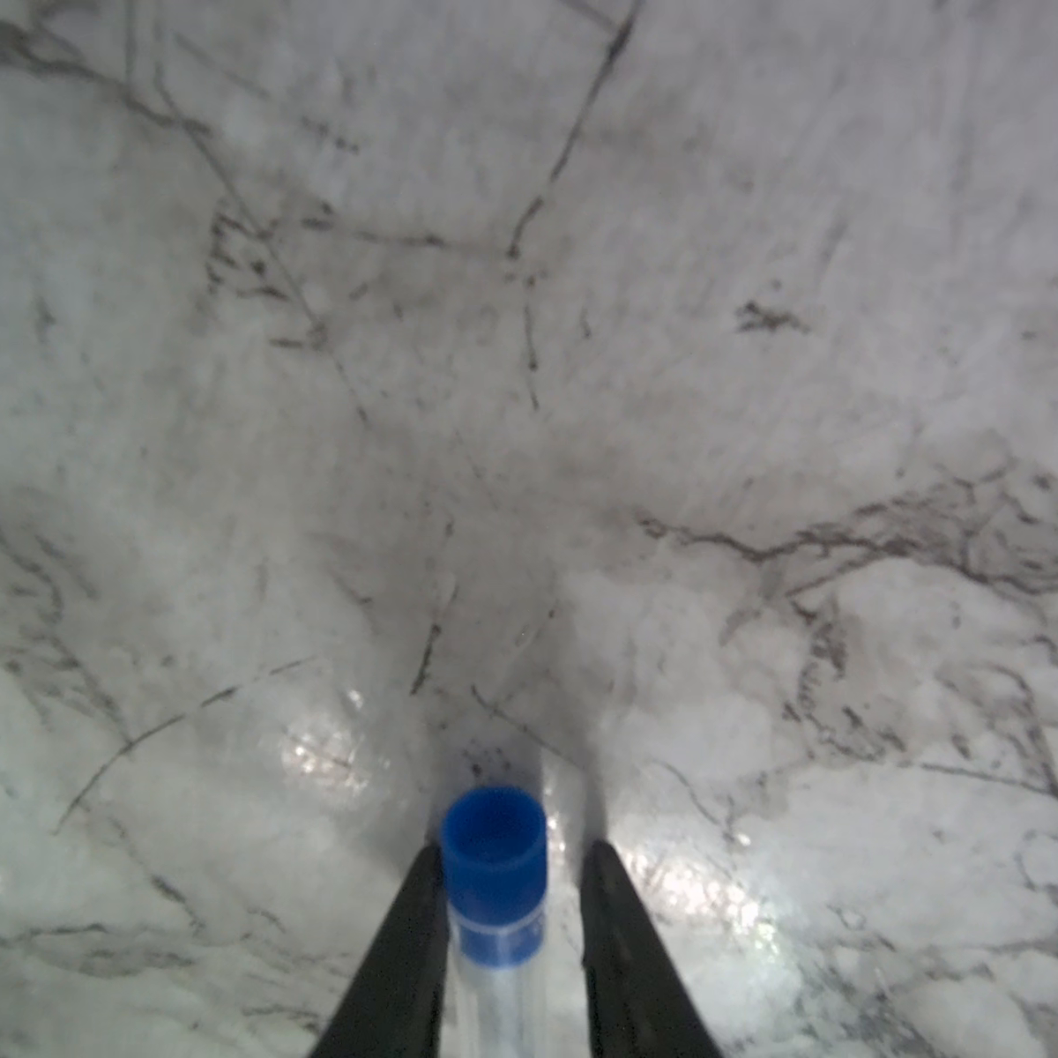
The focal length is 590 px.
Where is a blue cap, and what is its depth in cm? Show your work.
Pixel: (497, 821)
Opposite edges: (444, 877), (545, 875)
Span in the image = √((545 - 444)² + (877 - 875)²) = 101 px
Real span ≈ 1.5 cm
Distance = focal length × real span / span in the image = 590 × 1.5 / 101 = 8.8 cm
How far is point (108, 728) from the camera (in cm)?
8.8
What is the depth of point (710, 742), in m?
0.091
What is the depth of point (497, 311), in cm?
7.2
